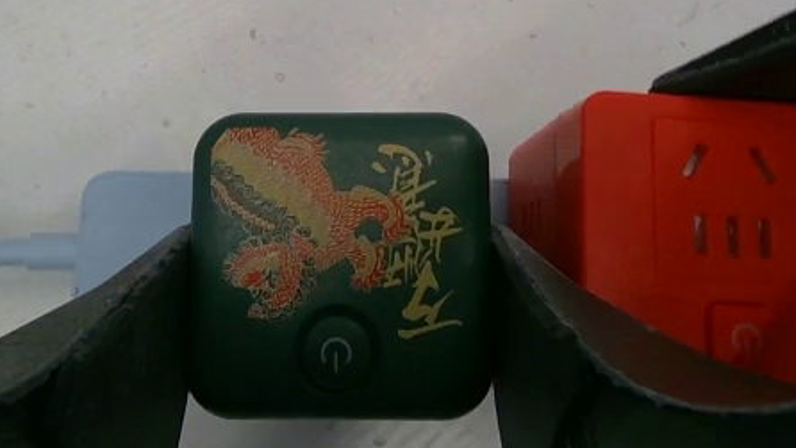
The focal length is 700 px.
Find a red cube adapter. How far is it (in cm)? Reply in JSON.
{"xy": [716, 218], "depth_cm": 12.8}
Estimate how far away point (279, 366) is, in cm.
12.3
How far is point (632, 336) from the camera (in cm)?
8.7
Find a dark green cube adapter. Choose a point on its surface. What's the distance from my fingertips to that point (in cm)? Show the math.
Where the fingertips would meet: at (345, 237), depth: about 14.8 cm
Dark green cube adapter: at (343, 224), depth: about 12.8 cm
Ahead = object depth - fingertip depth = 12.8 - 14.8 = -2.0 cm
Right of the fingertips: about 0.1 cm
Down from the fingertips: about -0.6 cm
Total distance = sqrt(ahead^2 + right^2 + down^2) = sqrt((-2.0)^2 + 0.1^2 + (-0.6)^2) = 2.1 cm
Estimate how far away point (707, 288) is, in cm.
12.5
